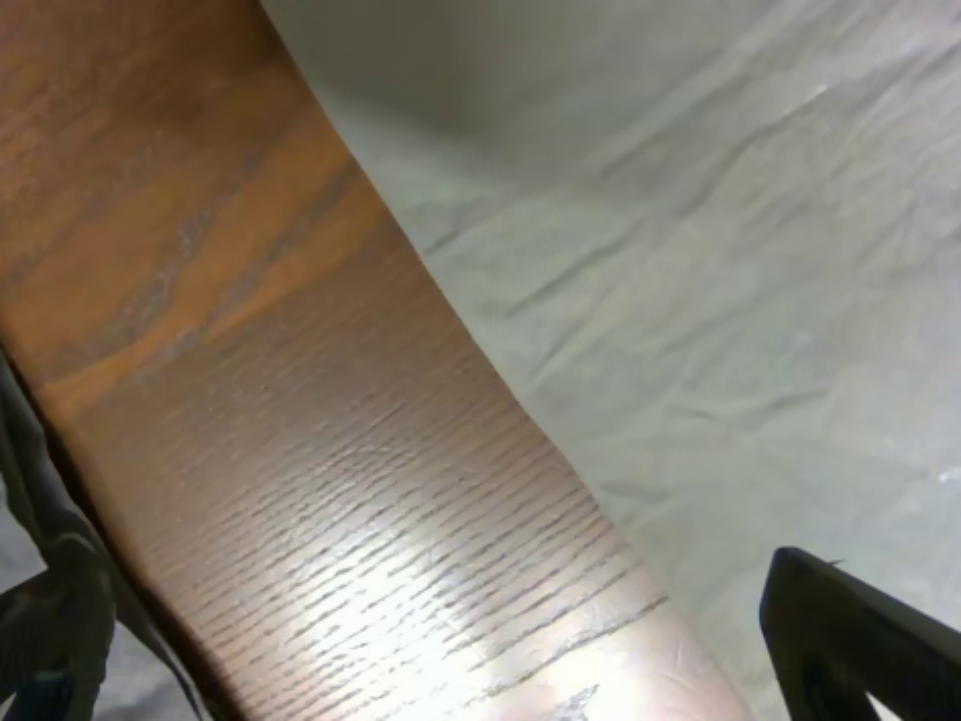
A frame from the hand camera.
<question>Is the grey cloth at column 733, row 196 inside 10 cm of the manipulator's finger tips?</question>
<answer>no</answer>
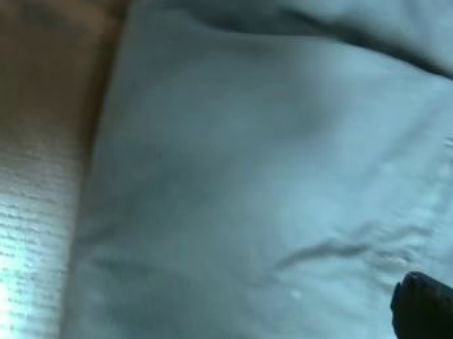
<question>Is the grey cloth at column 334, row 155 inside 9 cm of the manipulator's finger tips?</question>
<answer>no</answer>
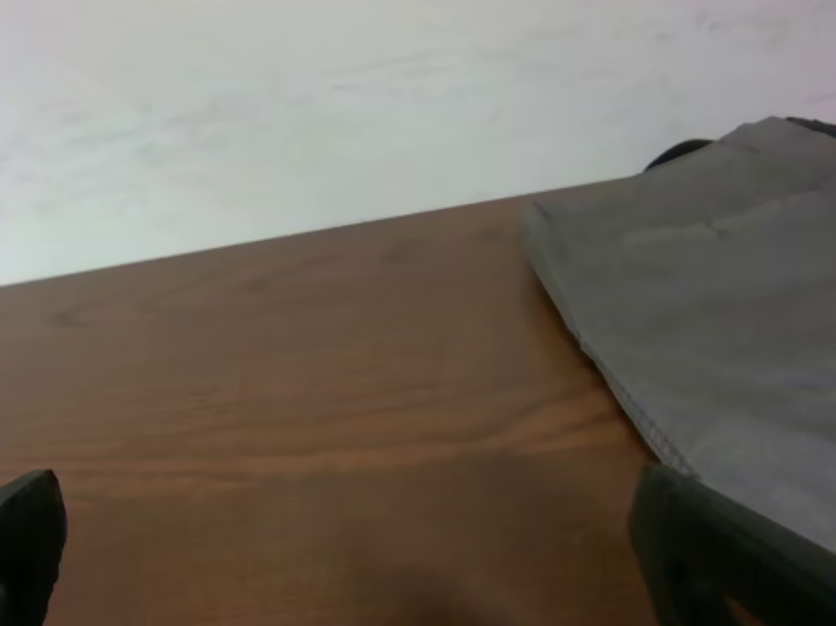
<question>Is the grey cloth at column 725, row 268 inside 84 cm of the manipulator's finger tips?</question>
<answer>yes</answer>
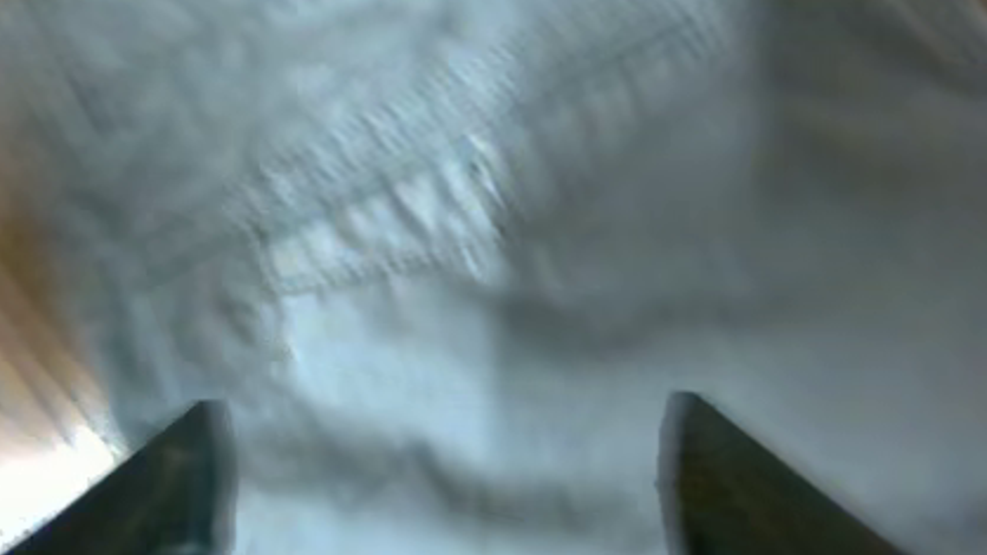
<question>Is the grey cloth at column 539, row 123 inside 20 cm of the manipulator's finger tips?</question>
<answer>yes</answer>
